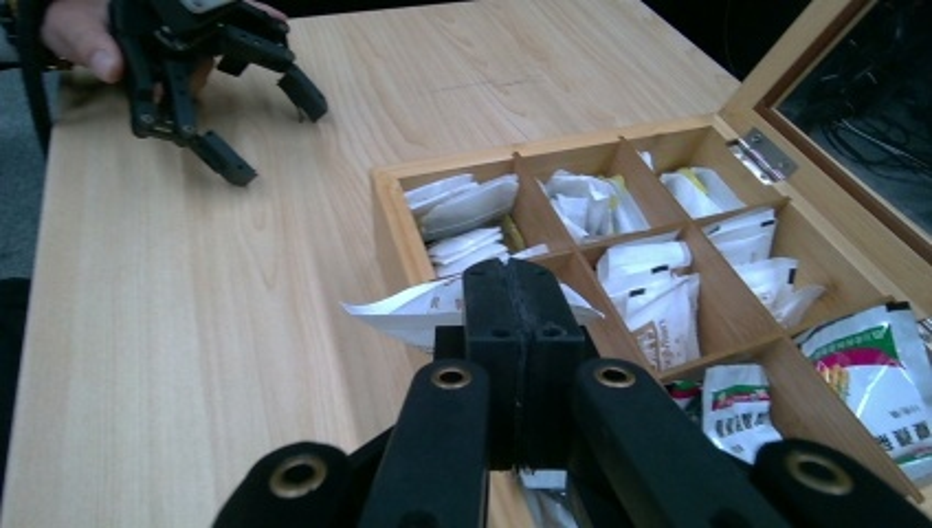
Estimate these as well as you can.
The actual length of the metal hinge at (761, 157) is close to 3.5 cm.
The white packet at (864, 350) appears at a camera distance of 22.2 cm.
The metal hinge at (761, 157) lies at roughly 28.6 cm from the camera.
